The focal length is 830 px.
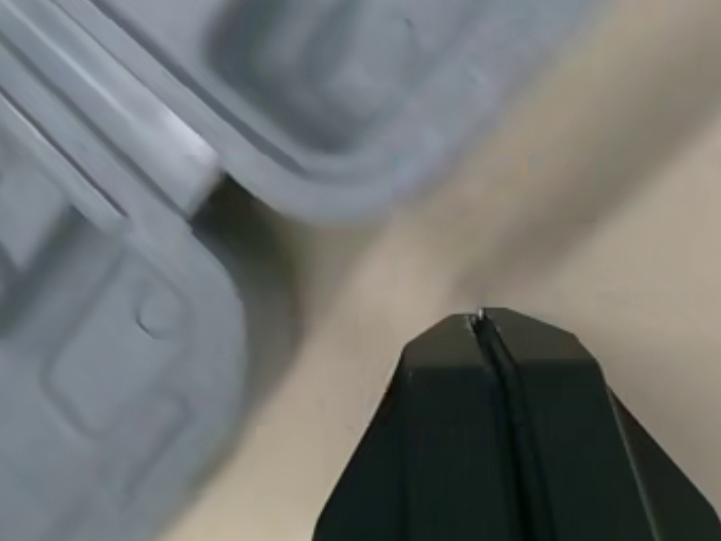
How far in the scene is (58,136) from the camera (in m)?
0.103

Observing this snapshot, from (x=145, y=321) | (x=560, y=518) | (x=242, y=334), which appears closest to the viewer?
(x=560, y=518)

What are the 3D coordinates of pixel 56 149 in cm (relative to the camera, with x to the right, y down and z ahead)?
(-3.7, -1.5, 10.4)

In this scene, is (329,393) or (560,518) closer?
(560,518)

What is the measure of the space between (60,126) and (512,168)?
2.19 inches

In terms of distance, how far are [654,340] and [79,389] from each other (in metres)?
0.076

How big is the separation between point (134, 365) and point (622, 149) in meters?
0.069

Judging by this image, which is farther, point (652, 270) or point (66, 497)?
point (66, 497)

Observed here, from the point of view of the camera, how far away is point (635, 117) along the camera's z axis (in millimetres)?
99

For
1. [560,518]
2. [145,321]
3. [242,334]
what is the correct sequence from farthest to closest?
1. [145,321]
2. [242,334]
3. [560,518]

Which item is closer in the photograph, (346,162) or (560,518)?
(560,518)

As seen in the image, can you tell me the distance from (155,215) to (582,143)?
2.03 inches

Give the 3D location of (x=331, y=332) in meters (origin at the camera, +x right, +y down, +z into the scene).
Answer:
(-0.004, 0.008, 0.113)

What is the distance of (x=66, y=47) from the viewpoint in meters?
0.103

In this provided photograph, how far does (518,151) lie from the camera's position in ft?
0.339

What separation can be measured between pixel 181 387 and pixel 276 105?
0.114 ft

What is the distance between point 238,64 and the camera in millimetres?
102

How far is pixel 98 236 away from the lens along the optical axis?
11.0cm

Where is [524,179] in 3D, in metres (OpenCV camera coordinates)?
(0.021, -0.011, 0.103)

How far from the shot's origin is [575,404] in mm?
72

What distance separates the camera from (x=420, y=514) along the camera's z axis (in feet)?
0.204

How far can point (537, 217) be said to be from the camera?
10.3 cm

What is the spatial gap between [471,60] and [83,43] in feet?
0.163
